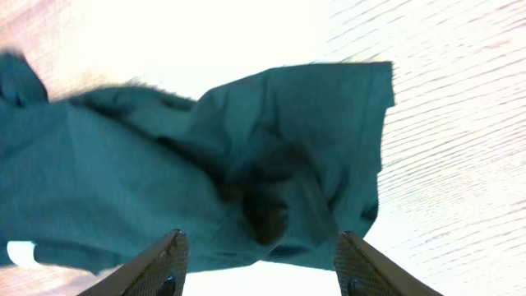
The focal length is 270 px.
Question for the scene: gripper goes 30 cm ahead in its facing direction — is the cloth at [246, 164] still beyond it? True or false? False.
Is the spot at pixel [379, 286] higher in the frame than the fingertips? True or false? False.
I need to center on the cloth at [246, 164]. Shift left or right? left
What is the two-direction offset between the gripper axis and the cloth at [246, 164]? Left by 1.6 cm, then down by 6.3 cm.
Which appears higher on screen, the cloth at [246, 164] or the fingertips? The cloth at [246, 164].
